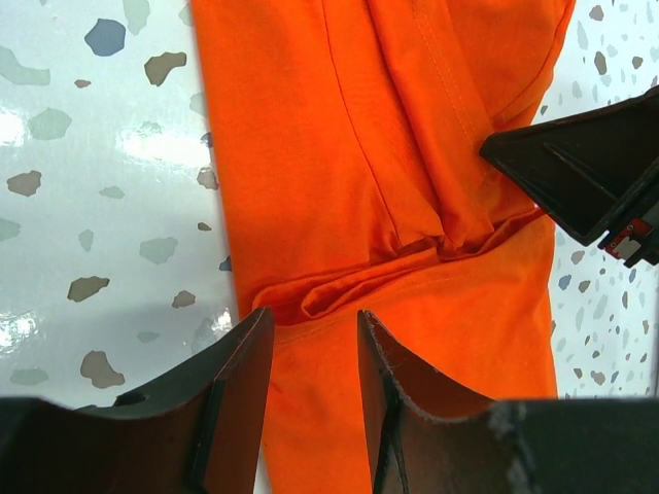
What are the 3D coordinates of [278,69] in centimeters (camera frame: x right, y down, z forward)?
(-2.7, -8.3, 18.4)

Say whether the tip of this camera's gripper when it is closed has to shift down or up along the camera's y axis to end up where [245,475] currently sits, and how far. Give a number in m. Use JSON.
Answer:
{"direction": "down", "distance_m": 0.032}

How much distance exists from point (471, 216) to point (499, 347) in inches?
4.20

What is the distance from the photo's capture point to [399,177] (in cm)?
21.8

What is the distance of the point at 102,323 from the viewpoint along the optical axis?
6.48 inches

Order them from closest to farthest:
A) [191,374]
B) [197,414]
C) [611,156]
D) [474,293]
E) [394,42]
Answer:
[197,414] < [191,374] < [611,156] < [394,42] < [474,293]

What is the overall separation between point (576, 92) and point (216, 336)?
0.325 metres

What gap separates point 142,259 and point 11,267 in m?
0.044

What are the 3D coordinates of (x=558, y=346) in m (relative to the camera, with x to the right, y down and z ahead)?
(0.191, 0.083, 0.343)

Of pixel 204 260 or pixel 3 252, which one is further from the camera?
pixel 204 260

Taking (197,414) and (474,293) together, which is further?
(474,293)

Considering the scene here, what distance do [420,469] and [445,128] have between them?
0.661 ft

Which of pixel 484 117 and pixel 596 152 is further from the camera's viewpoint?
pixel 484 117

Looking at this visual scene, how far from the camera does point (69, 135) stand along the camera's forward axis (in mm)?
152

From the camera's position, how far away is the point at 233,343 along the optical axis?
0.106m

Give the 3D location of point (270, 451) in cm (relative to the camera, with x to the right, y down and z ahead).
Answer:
(-3.4, 10.3, 20.4)

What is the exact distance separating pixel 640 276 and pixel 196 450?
0.481m

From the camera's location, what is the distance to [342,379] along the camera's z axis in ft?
0.717

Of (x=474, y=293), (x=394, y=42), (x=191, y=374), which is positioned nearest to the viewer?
(x=191, y=374)

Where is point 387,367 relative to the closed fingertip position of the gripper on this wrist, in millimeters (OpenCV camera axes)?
(20, 2, -59)

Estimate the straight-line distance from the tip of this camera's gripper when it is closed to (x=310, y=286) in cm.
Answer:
5.4

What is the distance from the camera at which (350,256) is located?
213 millimetres

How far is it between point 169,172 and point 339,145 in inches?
3.21

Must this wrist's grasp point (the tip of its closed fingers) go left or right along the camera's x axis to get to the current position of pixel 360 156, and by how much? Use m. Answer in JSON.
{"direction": "right", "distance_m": 0.021}

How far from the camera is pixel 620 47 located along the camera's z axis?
0.342 meters

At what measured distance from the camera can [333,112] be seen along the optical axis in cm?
19.9

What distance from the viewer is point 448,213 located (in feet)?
0.768
